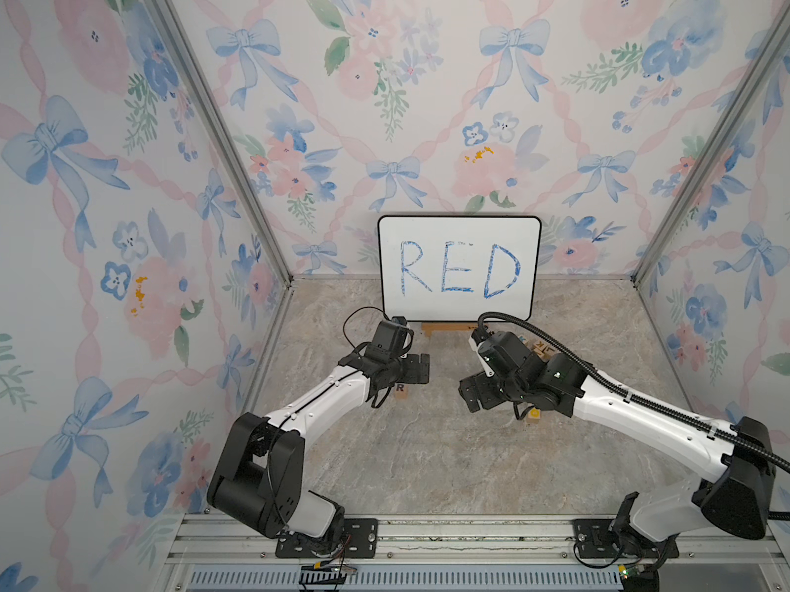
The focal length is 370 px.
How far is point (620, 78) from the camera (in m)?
0.819
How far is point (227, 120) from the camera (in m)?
0.879
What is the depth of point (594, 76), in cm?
81.8
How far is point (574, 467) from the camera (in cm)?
85.4
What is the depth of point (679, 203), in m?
1.023
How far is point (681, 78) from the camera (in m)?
0.811
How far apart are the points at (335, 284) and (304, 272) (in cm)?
13.7
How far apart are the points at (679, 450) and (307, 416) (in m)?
0.476
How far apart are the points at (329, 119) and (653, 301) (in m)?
1.102
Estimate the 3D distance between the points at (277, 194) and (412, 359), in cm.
62.8
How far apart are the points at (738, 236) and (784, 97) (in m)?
0.279
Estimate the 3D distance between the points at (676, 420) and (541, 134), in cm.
73.7
